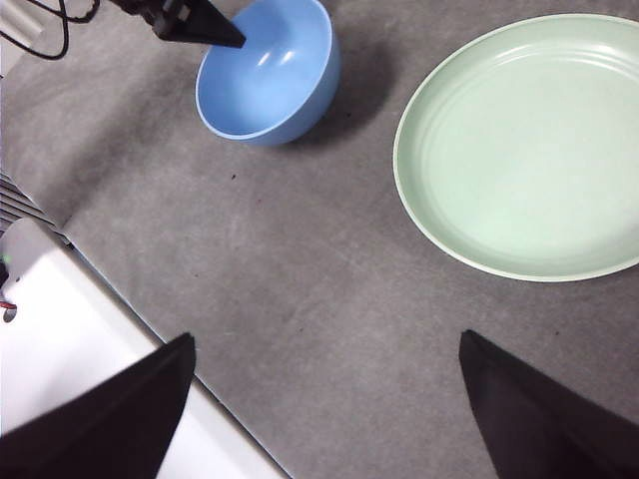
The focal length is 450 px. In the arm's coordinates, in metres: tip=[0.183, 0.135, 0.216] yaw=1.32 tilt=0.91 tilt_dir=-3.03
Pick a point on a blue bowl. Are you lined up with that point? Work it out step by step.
Blue bowl: at (263, 92)
Going straight down, the gripper lands at: (454, 412)
Gap right in the image ≈ -0.144 m
Gap up in the image ≈ 0.297 m
Image right, in the arm's axes = (cos(yaw), sin(yaw)) = (cos(1.32), sin(1.32)) = (0.248, 0.969)
Image up, in the arm's axes = (-sin(yaw), cos(yaw)) = (-0.969, 0.248)
Move = gap right × image right + gap up × image up = -0.144 × (0.248, 0.969) + 0.297 × (-0.969, 0.248) = (-0.324, -0.066) m
Goal = tip + move = (0.183, 0.135) + (-0.324, -0.066) = (-0.141, 0.069) m
Distance to move = √((-0.324)² + (-0.066)²) = 0.331 m
Lined up (within 0.02 m)? 0.331 ≥ 0.02, so no
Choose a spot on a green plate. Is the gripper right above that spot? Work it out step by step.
Green plate: at (515, 160)
Going straight down, the gripper lands at: (454, 412)
Gap right in the image ≈ 0.065 m
Gap up in the image ≈ 0.169 m
Image right, in the arm's axes = (cos(yaw), sin(yaw)) = (cos(1.32), sin(1.32)) = (0.248, 0.969)
Image up, in the arm's axes = (-sin(yaw), cos(yaw)) = (-0.969, 0.248)
Move = gap right × image right + gap up × image up = 0.065 × (0.248, 0.969) + 0.169 × (-0.969, 0.248) = (-0.148, 0.105) m
Goal = tip + move = (0.183, 0.135) + (-0.148, 0.105) = (0.035, 0.240) m
Distance to move = √((-0.148)² + 0.105²) = 0.181 m
Lined up (within 0.02 m)? 0.181 ≥ 0.02, so no
